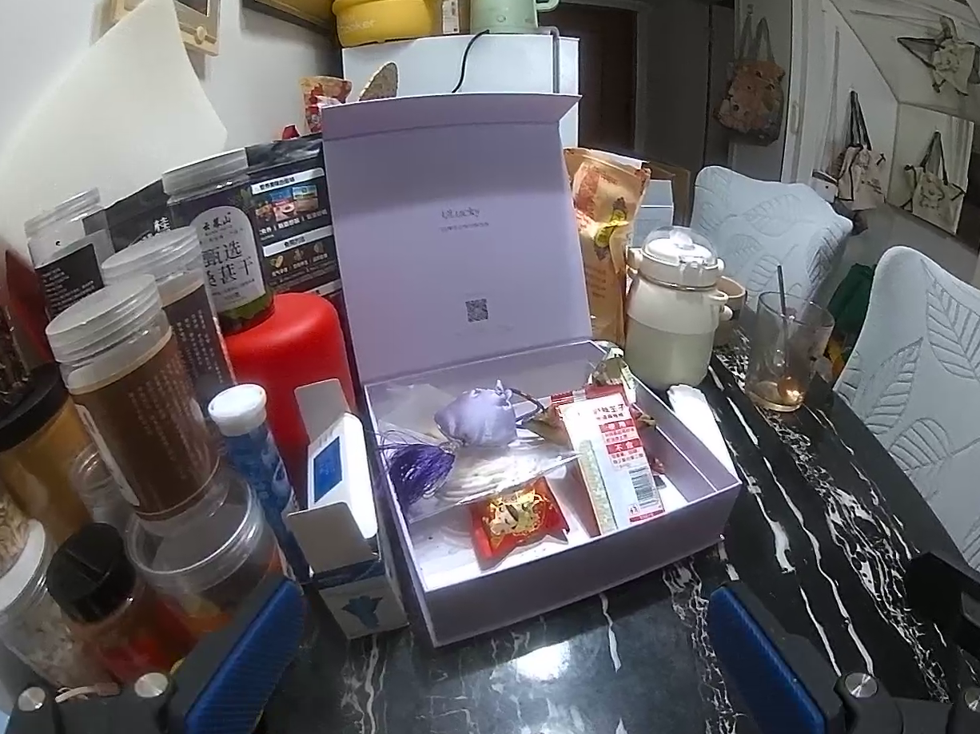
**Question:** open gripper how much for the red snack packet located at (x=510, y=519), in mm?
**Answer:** The estimated width of the red snack packet located at (x=510, y=519) is 37 mm.

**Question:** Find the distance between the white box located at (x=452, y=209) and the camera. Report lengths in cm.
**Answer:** The depth of the white box located at (x=452, y=209) is 39.5 cm.

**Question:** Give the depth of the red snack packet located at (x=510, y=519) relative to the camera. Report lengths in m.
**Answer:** The depth of the red snack packet located at (x=510, y=519) is 0.325 m.

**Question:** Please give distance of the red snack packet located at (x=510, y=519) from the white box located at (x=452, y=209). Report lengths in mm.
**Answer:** The Euclidean distance from the red snack packet located at (x=510, y=519) to the white box located at (x=452, y=209) measures 268 mm.

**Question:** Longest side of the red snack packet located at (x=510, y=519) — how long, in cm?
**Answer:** The estimated length of the red snack packet located at (x=510, y=519) is 6.3 cm.

